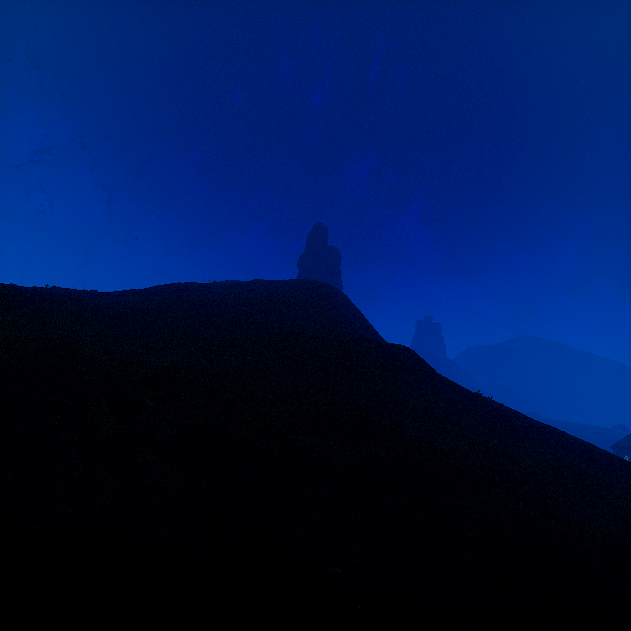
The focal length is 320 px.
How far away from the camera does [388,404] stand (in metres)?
21.8

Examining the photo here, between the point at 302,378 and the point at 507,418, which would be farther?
the point at 507,418

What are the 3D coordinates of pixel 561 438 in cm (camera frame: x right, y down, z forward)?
(2059, 1027, 2641)

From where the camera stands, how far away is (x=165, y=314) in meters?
28.9

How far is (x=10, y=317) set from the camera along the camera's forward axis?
700 inches

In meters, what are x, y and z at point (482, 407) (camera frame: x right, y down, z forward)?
(14.35, 7.92, 27.09)

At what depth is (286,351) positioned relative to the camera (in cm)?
2402

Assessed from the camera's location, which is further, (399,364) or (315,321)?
(315,321)

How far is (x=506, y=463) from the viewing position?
737 inches

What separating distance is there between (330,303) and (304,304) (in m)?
4.73

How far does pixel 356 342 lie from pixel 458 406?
10.1 metres

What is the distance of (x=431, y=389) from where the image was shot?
27422 millimetres

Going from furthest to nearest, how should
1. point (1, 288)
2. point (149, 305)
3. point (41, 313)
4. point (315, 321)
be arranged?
point (315, 321) → point (149, 305) → point (1, 288) → point (41, 313)

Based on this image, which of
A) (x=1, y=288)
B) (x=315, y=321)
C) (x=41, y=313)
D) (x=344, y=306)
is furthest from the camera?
(x=344, y=306)

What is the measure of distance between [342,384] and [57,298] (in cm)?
2447

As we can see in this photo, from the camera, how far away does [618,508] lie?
17.7 meters

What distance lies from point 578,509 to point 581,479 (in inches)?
167

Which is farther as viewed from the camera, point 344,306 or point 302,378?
point 344,306

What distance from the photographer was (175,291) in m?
37.6

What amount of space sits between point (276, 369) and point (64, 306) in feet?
54.3

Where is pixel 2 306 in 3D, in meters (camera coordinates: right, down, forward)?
(-18.79, -0.56, 18.94)

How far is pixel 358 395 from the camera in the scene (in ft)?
68.3

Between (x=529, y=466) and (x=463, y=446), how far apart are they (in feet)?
12.8
